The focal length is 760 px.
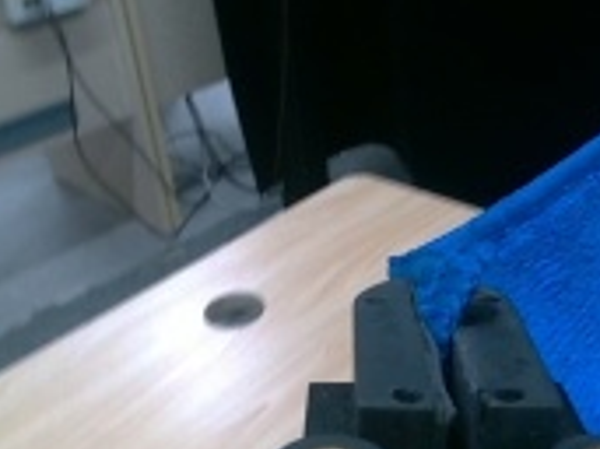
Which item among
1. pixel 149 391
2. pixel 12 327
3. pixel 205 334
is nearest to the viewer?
pixel 149 391

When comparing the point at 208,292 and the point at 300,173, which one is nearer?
the point at 208,292

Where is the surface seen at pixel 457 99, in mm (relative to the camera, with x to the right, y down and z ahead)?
(311, -242, 1500)

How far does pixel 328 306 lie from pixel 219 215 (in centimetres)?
140.9

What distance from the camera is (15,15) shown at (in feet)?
5.135

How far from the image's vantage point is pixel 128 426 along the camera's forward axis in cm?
51.5

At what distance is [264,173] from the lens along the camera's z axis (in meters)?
1.838

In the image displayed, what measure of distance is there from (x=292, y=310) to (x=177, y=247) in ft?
4.328

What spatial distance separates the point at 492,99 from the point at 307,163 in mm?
477

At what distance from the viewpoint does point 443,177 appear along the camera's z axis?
5.292ft

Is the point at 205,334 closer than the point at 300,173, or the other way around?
the point at 205,334

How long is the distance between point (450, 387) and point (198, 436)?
0.432m

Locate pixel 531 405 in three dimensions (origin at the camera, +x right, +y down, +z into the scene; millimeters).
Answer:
(24, 19, 76)

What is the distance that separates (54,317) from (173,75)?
0.630 metres

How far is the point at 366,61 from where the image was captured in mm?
1677

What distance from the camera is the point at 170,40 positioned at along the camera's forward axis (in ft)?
5.983

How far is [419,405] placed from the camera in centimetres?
7.9

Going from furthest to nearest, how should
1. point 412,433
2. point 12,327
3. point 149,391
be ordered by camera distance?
point 12,327
point 149,391
point 412,433

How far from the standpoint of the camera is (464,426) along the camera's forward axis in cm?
8.3

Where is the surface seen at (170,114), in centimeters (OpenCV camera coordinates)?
(-36.7, -31.2, 224.2)

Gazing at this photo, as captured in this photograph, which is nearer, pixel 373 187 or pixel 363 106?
pixel 373 187

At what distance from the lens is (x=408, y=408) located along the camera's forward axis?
0.260ft

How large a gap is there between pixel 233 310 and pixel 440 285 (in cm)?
51.1
